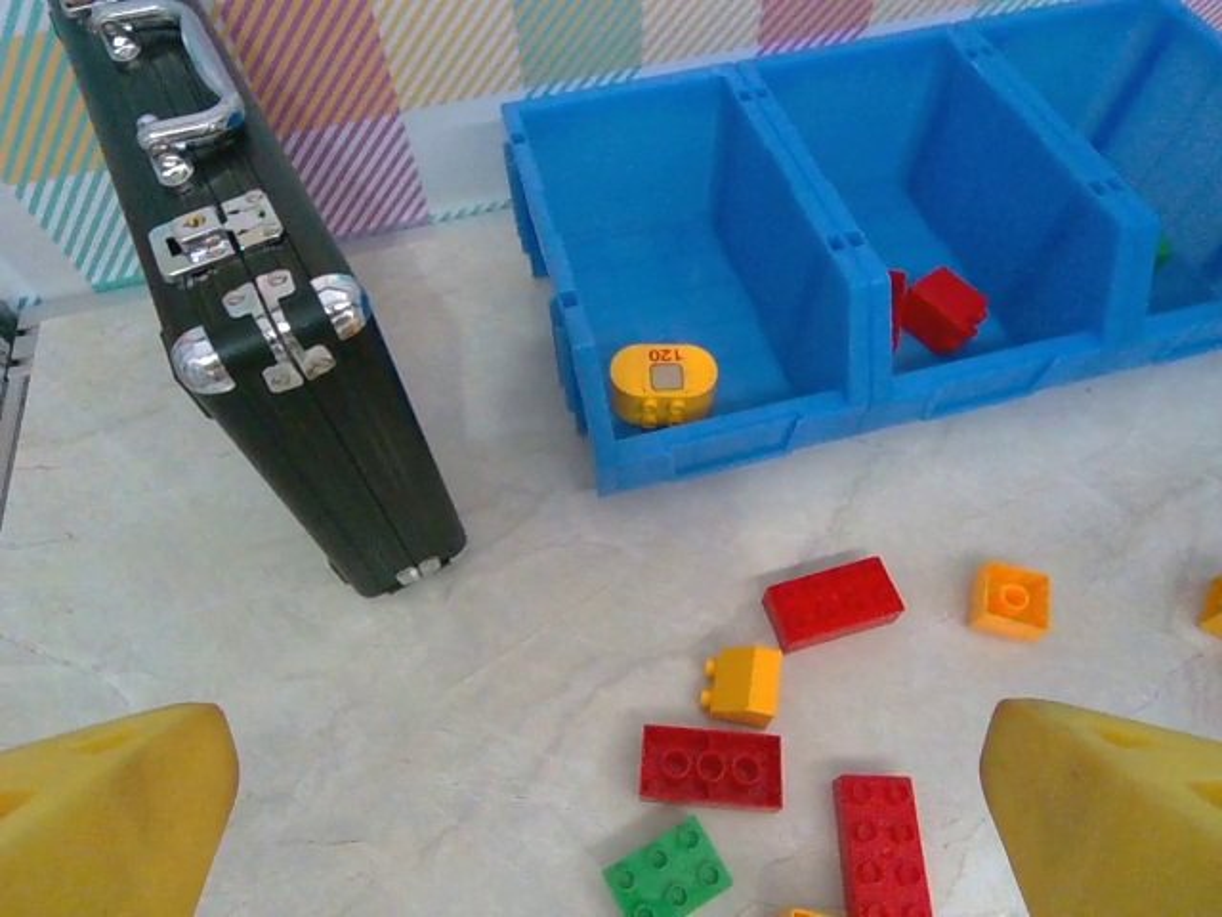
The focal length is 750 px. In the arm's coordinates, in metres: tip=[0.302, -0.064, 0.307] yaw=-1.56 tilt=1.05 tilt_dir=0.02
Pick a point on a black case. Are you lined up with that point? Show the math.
Black case: at (273, 342)
Where the gripper would land if lowered vertically: (621, 902)
Offset right in the image ≈ -0.106 m
Offset up in the image ≈ 0.142 m
Image right, in the arm's axes = (cos(yaw), sin(yaw)) = (cos(-1.56), sin(-1.56)) = (0.011, -1.000)
Image up, in the arm's axes = (-sin(yaw), cos(yaw)) = (1.000, 0.011)
Move = offset right × image right + offset up × image up = -0.106 × (0.011, -1.000) + 0.142 × (1.000, 0.011) = (0.141, 0.108) m
Goal = tip + move = (0.302, -0.064) + (0.141, 0.108) = (0.443, 0.044) m
Length of the move = √(0.141² + 0.108²) = 0.178 m
Lined up (within 0.02 m)? 0.178 ≥ 0.02, so no
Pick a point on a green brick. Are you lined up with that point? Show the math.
Green brick: at (676, 874)
Where the gripper would land if lowered vertically: (621, 902)
Offset right in the image ≈ 0.024 m
Offset up in the image ≈ 0.011 m
Image right, in the arm's axes = (cos(yaw), sin(yaw)) = (cos(-1.56), sin(-1.56)) = (0.011, -1.000)
Image up, in the arm's axes = (-sin(yaw), cos(yaw)) = (1.000, 0.011)
Move = offset right × image right + offset up × image up = 0.024 × (0.011, -1.000) + 0.011 × (1.000, 0.011) = (0.011, -0.024) m
Goal = tip + move = (0.302, -0.064) + (0.011, -0.024) = (0.313, -0.088) m
Length of the move = √(0.011² + (-0.024)²) = 0.026 m
Lined up (within 0.02 m)? 0.026 ≥ 0.02, so no
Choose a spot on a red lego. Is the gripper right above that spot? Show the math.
Red lego: at (728, 768)
Where the gripper would land if lowered vertically: (621, 902)
Offset right in the image ≈ 0.051 m
Offset up in the image ≈ 0.053 m
Image right, in the arm's axes = (cos(yaw), sin(yaw)) = (cos(-1.56), sin(-1.56)) = (0.011, -1.000)
Image up, in the arm's axes = (-sin(yaw), cos(yaw)) = (1.000, 0.011)
Move = offset right × image right + offset up × image up = 0.051 × (0.011, -1.000) + 0.053 × (1.000, 0.011) = (0.054, -0.050) m
Goal = tip + move = (0.302, -0.064) + (0.054, -0.050) = (0.356, -0.114) m
Length of the move = √(0.054² + (-0.050)²) = 0.074 m
Lined up (within 0.02 m)? 0.074 ≥ 0.02, so no
